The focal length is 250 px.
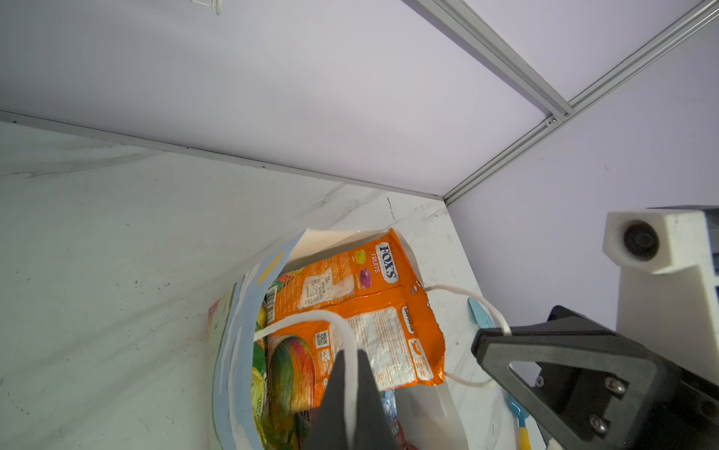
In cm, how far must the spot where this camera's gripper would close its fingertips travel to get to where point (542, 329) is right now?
12.7

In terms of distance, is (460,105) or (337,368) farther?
(460,105)

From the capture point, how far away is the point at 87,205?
1.147 ft

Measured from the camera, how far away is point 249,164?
524 mm

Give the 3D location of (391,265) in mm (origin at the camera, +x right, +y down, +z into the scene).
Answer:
(35, 38, 236)

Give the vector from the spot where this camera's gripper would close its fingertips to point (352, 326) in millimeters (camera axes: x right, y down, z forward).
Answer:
(-2, 32, 119)

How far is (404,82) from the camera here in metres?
0.478

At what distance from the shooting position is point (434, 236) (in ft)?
2.494

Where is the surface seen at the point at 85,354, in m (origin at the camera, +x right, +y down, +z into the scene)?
(-0.307, 0.142, 0.287)

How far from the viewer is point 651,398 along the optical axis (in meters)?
0.122

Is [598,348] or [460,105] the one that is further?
[460,105]

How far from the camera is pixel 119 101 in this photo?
0.390 meters

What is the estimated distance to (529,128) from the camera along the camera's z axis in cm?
70.4

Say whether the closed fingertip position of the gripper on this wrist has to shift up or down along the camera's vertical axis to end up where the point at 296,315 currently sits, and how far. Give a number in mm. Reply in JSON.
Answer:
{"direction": "down", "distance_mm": 27}

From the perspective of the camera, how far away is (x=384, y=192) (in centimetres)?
72.7

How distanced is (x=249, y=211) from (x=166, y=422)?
301 millimetres

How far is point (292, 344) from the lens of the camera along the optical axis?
222mm

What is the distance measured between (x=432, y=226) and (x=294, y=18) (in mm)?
605

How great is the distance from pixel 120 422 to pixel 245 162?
1.331 feet

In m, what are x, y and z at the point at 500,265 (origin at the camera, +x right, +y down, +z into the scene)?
(0.462, 0.128, 0.791)

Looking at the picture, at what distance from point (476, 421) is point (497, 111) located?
653mm

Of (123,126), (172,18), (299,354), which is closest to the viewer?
(299,354)

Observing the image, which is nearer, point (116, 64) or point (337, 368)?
point (337, 368)

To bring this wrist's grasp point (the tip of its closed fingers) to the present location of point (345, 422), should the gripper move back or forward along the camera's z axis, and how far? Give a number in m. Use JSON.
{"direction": "back", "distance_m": 0.032}

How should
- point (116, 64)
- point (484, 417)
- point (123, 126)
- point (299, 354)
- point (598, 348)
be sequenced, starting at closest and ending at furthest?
point (598, 348), point (299, 354), point (116, 64), point (123, 126), point (484, 417)

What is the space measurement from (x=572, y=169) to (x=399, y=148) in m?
0.459

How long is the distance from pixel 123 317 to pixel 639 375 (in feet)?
1.559
